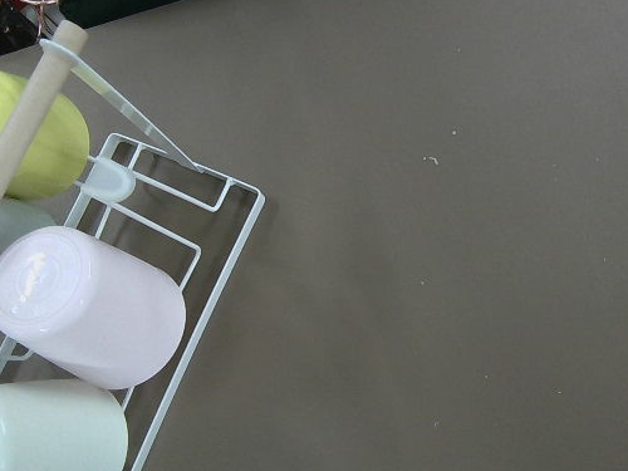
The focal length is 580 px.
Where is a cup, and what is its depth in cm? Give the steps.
Pixel: (86, 304)
Edge pixels: (58, 363), (115, 248)
Apparent size = √((115 − 58)² + (363 − 248)²) = 128 px
Actual size ≈ 6.2 cm
Depth = focal length × actual size / apparent size = 580 × 6.2 / 128 = 28.1 cm
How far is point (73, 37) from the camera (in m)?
0.283
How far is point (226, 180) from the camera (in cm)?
44.0
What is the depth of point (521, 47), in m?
0.440
